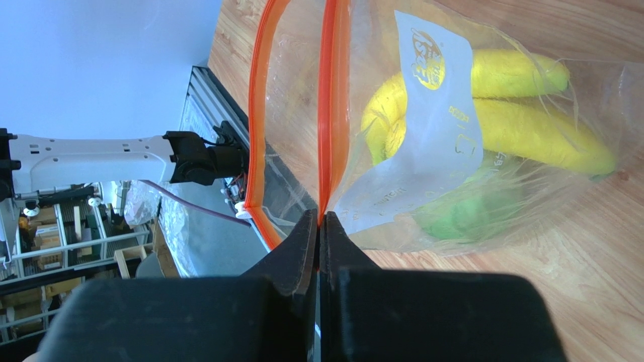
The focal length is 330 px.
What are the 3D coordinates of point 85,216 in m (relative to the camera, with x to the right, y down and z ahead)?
(-2.969, 0.475, 4.109)

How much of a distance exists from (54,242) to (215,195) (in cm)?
426.2

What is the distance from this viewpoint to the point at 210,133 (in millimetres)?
747

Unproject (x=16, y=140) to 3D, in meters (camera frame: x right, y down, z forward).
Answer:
(-0.385, -0.050, 0.411)

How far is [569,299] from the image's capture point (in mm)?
273

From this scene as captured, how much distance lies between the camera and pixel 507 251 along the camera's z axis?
305mm

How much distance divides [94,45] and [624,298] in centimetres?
86.1

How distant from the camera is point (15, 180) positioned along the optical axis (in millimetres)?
395

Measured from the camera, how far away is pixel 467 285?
3.3cm

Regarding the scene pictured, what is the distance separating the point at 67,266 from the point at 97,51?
4329 mm

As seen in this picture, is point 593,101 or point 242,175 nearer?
point 593,101

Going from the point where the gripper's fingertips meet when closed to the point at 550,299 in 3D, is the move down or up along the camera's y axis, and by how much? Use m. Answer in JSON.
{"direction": "down", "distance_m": 0.089}

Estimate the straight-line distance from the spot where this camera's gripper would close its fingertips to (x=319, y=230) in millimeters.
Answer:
29

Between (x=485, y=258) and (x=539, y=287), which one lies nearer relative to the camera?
(x=539, y=287)

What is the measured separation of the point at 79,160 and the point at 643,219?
0.601 meters

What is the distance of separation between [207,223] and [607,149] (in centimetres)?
76.8

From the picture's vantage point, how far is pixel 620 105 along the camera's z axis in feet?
0.786

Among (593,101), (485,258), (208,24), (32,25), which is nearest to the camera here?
(593,101)

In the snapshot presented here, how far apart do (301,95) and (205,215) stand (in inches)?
18.08

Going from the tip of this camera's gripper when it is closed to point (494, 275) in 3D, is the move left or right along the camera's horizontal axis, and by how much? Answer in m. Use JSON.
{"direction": "right", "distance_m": 0.019}

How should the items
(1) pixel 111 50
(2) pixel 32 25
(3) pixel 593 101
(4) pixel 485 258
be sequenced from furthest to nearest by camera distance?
(1) pixel 111 50 → (2) pixel 32 25 → (4) pixel 485 258 → (3) pixel 593 101

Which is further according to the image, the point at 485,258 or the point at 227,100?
the point at 227,100

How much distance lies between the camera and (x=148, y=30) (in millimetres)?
672

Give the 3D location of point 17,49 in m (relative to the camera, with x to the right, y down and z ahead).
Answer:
(-0.534, -0.233, 0.573)

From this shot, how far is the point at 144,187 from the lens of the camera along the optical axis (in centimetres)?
100.1

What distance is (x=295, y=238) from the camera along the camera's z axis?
0.357ft

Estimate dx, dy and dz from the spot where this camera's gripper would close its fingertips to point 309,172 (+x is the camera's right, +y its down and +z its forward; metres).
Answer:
(-0.013, -0.029, 0.362)
